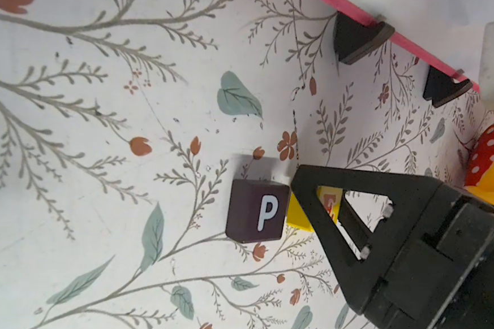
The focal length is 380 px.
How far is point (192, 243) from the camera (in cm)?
18.8
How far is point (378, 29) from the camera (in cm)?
19.9
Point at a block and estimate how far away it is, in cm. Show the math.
Pixel: (258, 201)
Endpoints: (253, 242), (262, 181)
Apparent size = √((262 - 253)² + (242 - 181)²) = 62 px
Real size ≈ 3.0 cm
Distance = focal length · real size / apparent size = 380 · 3.0 / 62 = 18.4 cm
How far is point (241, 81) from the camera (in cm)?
18.4
